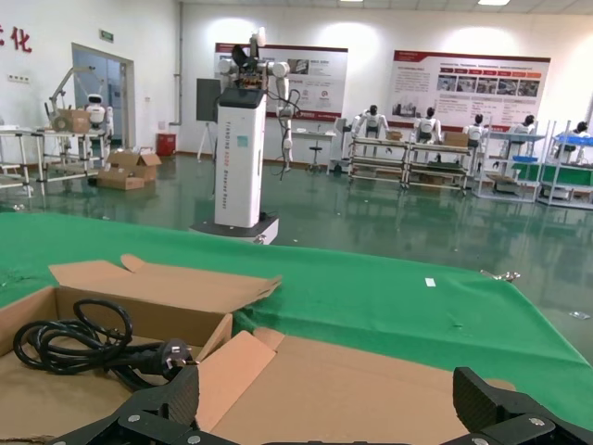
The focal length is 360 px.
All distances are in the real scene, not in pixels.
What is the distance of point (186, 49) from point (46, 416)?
751.8 cm

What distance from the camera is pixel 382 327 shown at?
0.530 metres

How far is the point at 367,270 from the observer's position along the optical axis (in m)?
0.730

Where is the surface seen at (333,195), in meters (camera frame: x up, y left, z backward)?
(0.407, -0.477, -5.028)

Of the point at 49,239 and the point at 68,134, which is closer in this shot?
the point at 49,239

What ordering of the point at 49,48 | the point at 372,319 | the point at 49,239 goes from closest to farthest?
the point at 372,319 < the point at 49,239 < the point at 49,48

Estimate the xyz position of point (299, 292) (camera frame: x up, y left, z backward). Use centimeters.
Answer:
(-11.6, -0.2, -62.4)

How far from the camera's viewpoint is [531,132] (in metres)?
5.471

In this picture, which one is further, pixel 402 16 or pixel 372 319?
pixel 402 16

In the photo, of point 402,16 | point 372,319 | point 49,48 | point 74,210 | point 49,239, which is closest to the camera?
point 372,319

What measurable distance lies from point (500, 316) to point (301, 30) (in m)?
6.643

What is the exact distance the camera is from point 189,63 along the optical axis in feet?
22.225

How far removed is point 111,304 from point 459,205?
510.3cm

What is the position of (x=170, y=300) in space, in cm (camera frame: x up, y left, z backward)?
(-10.3, 17.2, -48.8)

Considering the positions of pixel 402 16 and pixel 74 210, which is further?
pixel 402 16

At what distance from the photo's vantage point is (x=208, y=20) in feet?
21.462

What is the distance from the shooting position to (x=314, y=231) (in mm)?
3553

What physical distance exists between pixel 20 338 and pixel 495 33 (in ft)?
23.250

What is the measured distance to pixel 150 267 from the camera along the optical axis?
67.9 cm

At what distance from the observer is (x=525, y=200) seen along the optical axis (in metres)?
5.342

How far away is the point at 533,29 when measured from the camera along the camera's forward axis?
5626 millimetres

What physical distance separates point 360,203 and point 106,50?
14.941 feet

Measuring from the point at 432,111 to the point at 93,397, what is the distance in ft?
21.435
